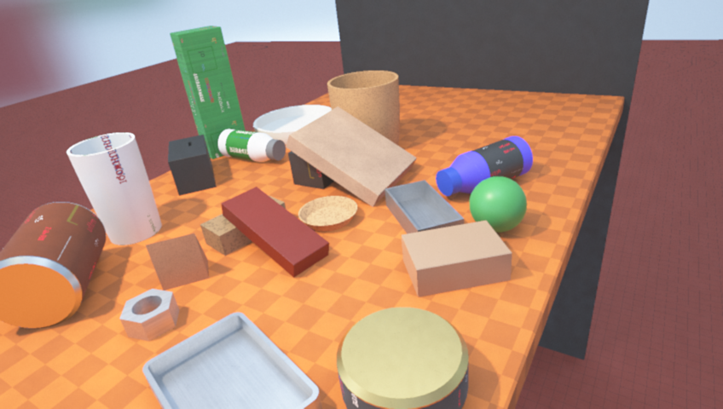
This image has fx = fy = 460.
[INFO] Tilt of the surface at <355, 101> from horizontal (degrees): 89
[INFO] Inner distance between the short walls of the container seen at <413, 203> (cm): 9.3
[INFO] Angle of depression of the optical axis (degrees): 29
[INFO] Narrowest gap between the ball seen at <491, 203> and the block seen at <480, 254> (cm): 0.8
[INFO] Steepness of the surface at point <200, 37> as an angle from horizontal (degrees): 90
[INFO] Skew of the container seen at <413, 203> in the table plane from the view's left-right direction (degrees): 74
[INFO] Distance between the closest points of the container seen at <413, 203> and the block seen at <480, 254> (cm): 1.4
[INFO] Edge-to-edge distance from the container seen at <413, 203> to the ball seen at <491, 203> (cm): 1.0
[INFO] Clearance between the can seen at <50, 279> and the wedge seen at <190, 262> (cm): 5.7
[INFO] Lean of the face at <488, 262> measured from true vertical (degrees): 0
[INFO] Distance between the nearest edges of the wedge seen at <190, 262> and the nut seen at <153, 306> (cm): 2.3
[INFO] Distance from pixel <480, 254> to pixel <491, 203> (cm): 6.8
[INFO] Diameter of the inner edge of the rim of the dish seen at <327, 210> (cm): 6.3
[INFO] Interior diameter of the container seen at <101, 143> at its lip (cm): 6.1
